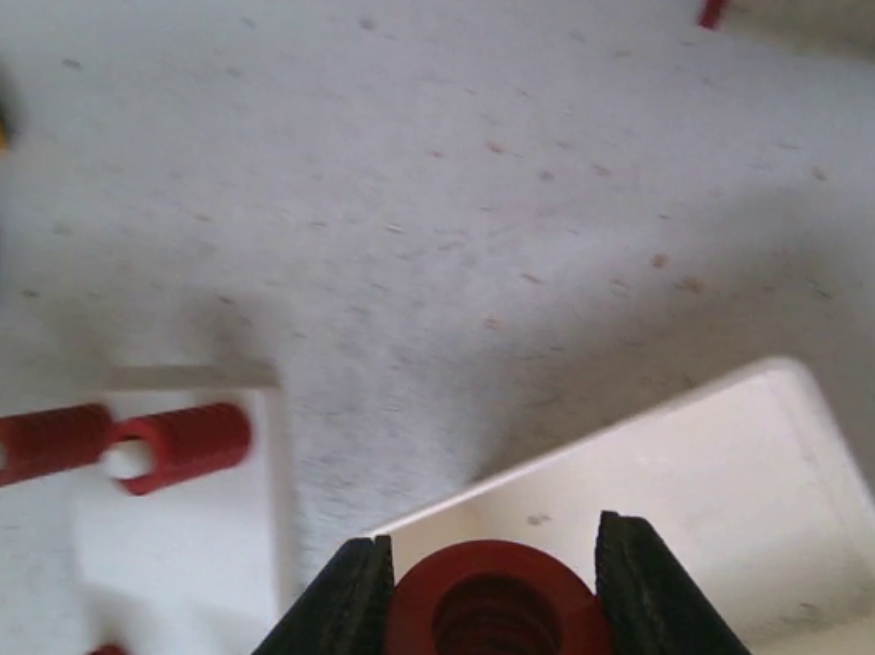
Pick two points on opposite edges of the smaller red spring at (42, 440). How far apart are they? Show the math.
Real size: about 2.8 cm
Edge pixels: (37, 411), (48, 473)
Size in pixels = sqrt((48 - 37)^2 + (473 - 411)^2) = 63 px
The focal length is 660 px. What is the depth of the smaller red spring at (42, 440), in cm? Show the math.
Distance from the camera = focal length * real size / size in pixels = 660 * 2.8 / 63 = 29.3 cm
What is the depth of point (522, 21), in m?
0.257
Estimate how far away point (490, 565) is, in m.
0.089
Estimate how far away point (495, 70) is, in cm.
26.1
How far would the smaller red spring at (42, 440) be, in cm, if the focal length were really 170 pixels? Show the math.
Distance from the camera = focal length * real size / size in pixels = 170 * 2.8 / 63 = 7.6 cm
